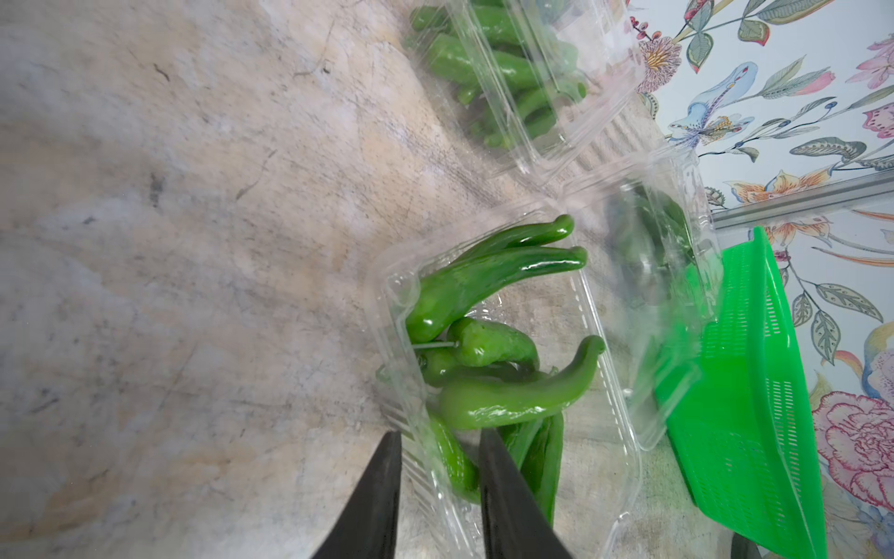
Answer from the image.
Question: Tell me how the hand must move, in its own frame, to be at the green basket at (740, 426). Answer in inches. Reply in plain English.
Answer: The gripper should go 10.6 inches right, 6.2 inches down and 5.2 inches forward.

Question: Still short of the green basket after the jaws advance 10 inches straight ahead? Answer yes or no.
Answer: no

